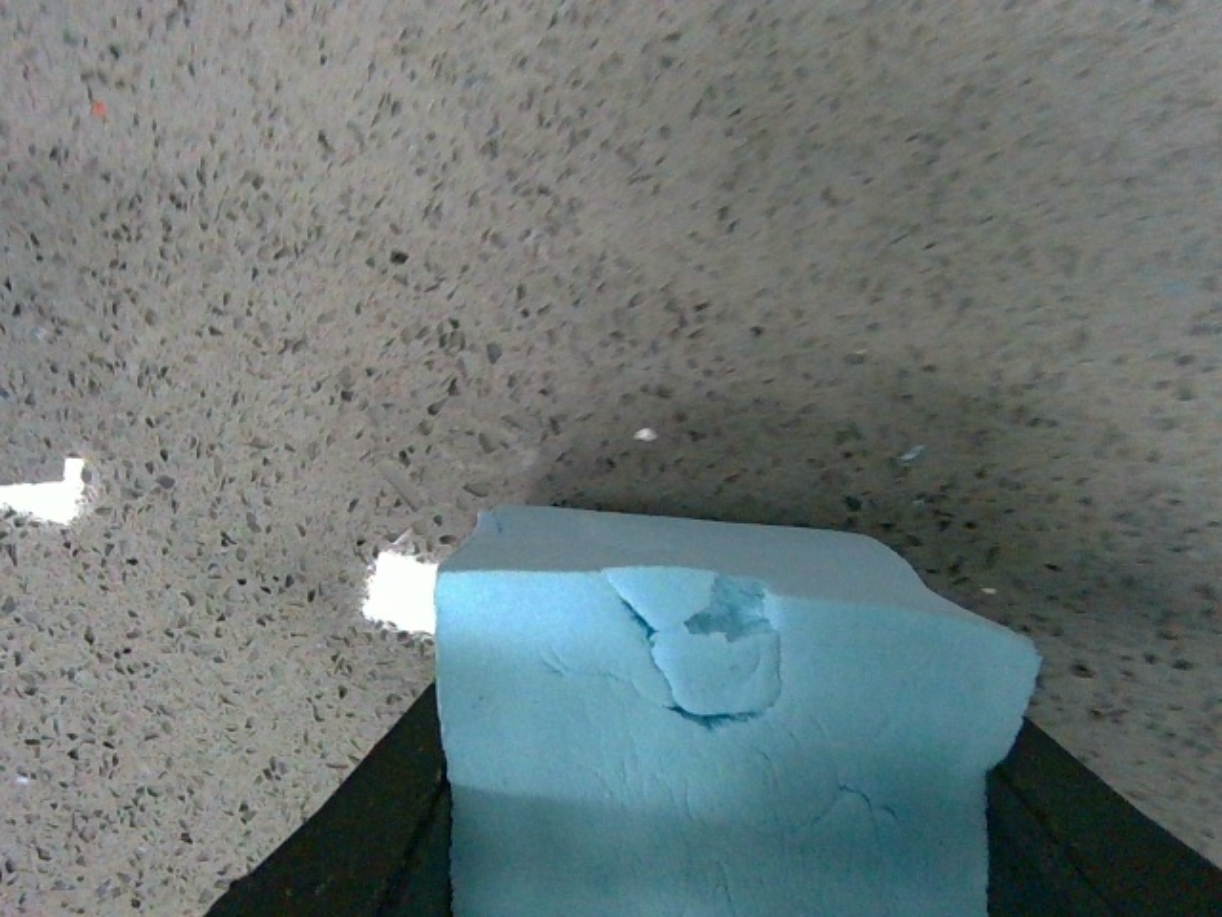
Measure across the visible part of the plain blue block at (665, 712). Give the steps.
True size ≈ 5.6 cm
Opposite edges: (440, 712), (1022, 712)
Apparent size = 1022 - 440 = 582 px
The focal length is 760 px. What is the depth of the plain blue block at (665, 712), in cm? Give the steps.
Distance = focal length * true size / apparent size = 760 * 5.6 / 582 = 7.3 cm
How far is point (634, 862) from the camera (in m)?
0.073
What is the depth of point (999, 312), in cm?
12.2
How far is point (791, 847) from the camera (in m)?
0.073
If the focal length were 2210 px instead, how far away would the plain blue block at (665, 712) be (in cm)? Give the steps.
Distance = focal length * true size / apparent size = 2210 * 5.6 / 582 = 21.3 cm
